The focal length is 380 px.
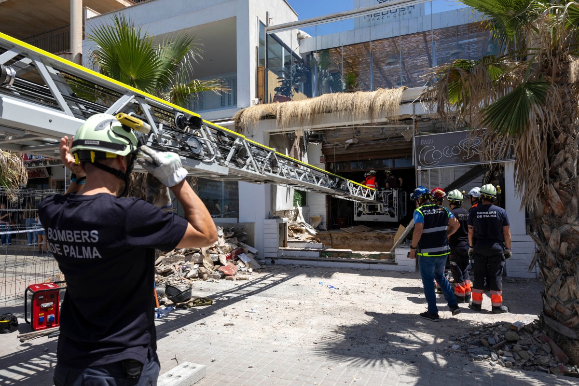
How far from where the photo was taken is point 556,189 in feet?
14.4

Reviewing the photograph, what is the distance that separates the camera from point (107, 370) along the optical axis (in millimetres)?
1595

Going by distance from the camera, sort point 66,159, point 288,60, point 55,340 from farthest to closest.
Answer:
1. point 288,60
2. point 55,340
3. point 66,159

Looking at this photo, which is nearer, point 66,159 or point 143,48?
point 66,159

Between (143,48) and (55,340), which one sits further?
(143,48)

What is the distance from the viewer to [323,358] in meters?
4.41

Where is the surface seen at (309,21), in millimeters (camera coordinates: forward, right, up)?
(11727, 606, 5323)

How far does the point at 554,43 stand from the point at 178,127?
14.9 feet

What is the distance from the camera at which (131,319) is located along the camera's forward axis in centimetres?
168

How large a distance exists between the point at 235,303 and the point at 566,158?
5.51 metres

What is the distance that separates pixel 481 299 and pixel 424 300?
1.10 meters

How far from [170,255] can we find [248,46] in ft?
22.4

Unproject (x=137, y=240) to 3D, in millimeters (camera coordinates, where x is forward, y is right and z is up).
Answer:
(1628, -656, -205)

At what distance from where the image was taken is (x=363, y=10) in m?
10.9

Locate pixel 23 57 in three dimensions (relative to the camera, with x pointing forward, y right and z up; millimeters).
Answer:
(3393, -2389, 1219)

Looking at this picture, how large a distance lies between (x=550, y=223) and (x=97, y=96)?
5.55 metres

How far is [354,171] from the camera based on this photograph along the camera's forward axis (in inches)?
620

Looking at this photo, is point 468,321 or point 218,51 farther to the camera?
point 218,51

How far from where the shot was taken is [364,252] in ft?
36.6

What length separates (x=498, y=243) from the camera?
6.01 m

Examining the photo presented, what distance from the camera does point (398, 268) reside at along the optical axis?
384 inches

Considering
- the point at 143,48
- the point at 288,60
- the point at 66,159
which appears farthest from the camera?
the point at 288,60

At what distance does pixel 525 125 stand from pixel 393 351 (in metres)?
3.08
